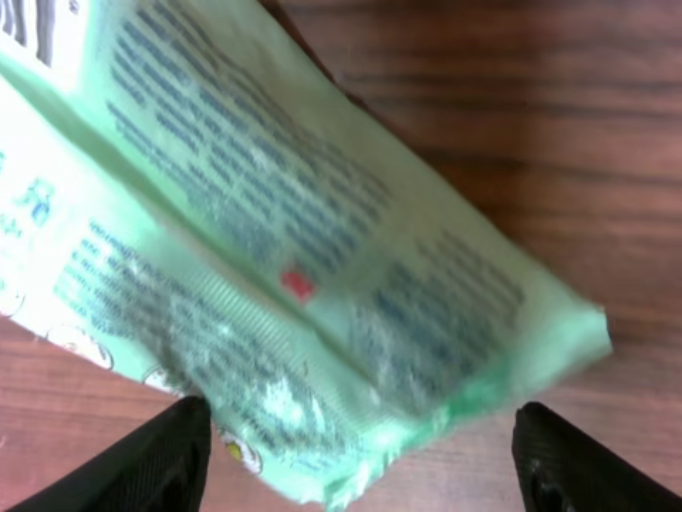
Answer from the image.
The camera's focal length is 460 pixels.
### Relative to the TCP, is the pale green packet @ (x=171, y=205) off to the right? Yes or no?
no

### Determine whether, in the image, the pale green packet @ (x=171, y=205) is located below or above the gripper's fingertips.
above

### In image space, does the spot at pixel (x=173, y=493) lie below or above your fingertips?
below

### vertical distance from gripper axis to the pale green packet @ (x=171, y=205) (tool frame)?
up 4.3 centimeters

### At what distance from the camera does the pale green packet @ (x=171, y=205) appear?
8.9 centimeters

